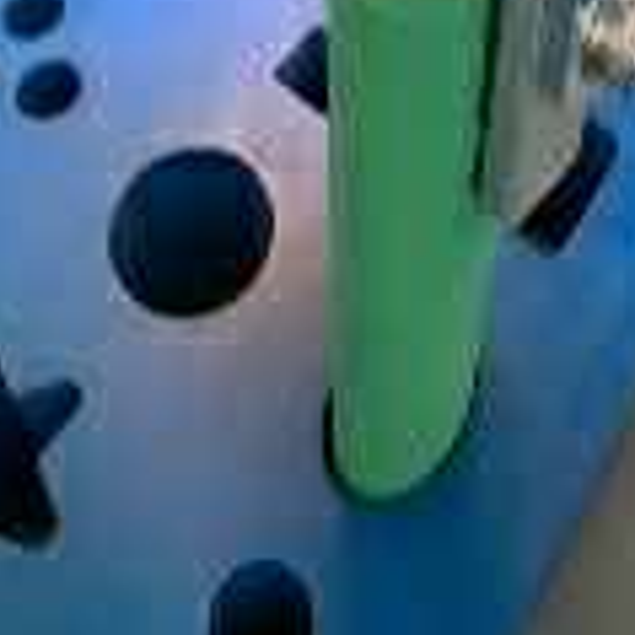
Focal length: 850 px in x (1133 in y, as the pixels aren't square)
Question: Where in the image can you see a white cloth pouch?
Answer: not in this picture

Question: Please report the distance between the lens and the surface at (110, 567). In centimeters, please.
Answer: 19.0 cm

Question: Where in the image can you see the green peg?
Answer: (422, 169)

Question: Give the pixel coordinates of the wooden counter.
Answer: not found

